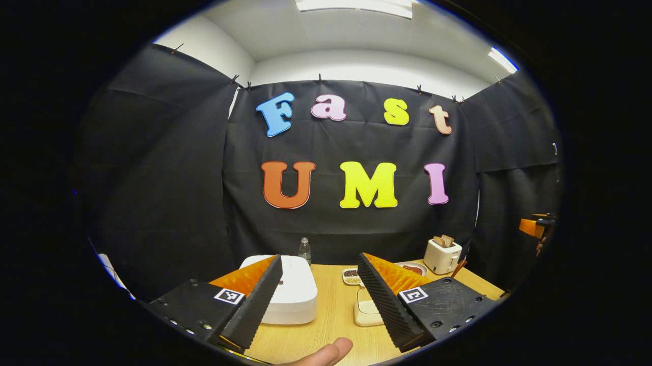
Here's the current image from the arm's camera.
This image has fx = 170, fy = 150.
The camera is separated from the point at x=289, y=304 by 10 inches.
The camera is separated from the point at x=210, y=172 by 29 inches.
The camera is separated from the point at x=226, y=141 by 34 inches.
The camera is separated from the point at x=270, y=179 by 35 inches.
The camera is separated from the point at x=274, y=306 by 10 inches.
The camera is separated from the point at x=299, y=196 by 35 inches.
